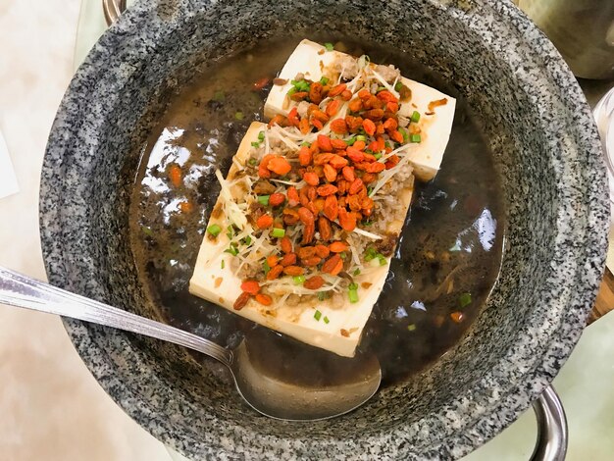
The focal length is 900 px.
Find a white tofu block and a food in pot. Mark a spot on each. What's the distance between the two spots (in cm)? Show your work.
White tofu block: at (287, 316), depth ≈ 46.1 cm
Food in pot: at (418, 260), depth ≈ 48.0 cm
Gap across the image ≈ 7.5 cm
Depth gap = 48.0 - 46.1 = 1.9 cm
Distance = √(gap across the image² + depth gap²) = √(7.5² + 1.9²) = 7.7 cm
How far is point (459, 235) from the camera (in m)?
0.483
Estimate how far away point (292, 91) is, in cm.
48.1
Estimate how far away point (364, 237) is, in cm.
45.7
